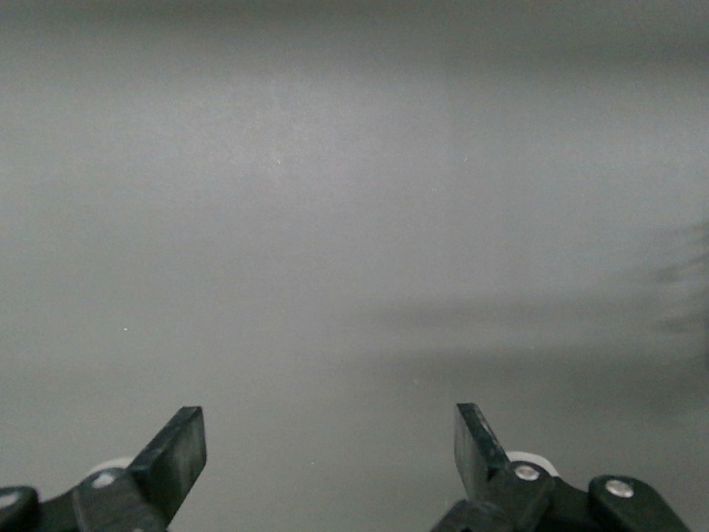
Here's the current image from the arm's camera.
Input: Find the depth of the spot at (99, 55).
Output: The spot at (99, 55) has a depth from the camera of 0.518 meters.
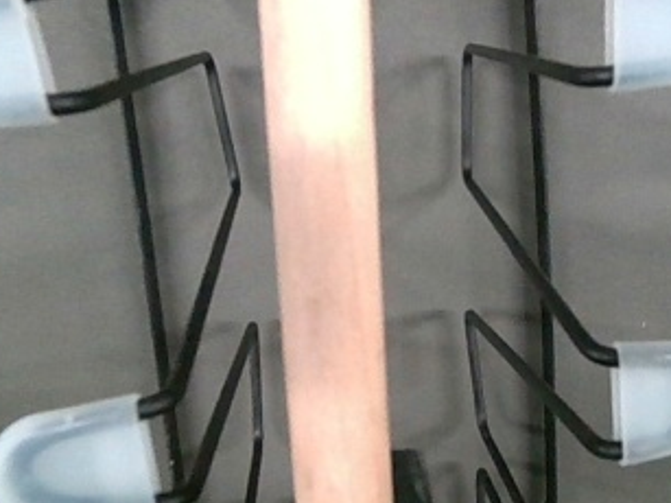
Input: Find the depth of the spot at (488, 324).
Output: The spot at (488, 324) has a depth from the camera of 0.295 meters.
